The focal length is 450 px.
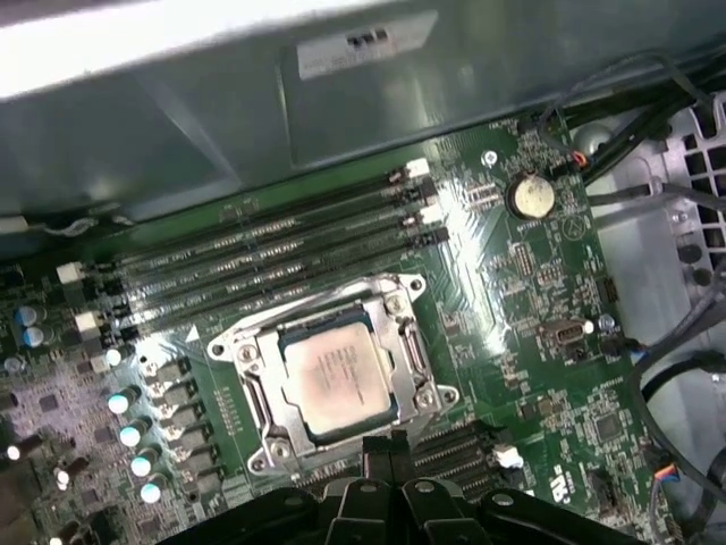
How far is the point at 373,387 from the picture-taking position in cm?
20.2

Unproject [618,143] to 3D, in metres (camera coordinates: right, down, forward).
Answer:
(0.133, -0.069, 0.230)

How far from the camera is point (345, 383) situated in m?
0.20

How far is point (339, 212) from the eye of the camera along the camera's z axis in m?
0.20

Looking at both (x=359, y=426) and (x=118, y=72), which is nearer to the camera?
(x=118, y=72)

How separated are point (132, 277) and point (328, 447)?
0.11m

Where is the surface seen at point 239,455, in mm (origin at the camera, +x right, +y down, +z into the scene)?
(-55, 81, 203)

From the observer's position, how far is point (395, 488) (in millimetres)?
117

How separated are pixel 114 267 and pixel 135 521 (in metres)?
0.11

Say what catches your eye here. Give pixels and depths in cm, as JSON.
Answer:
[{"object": "coin cell battery", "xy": [530, 196], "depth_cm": 21.1}, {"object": "cpu cover", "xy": [396, 346], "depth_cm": 20.4}]

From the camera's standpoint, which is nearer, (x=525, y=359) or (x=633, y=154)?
(x=525, y=359)

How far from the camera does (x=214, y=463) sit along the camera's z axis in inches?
7.81

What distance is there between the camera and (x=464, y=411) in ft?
0.71

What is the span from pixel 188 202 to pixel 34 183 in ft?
0.25

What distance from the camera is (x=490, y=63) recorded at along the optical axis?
13.3cm

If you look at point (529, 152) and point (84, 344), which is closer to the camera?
point (84, 344)

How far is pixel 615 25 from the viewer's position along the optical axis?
0.443 ft

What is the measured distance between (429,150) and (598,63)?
0.07m
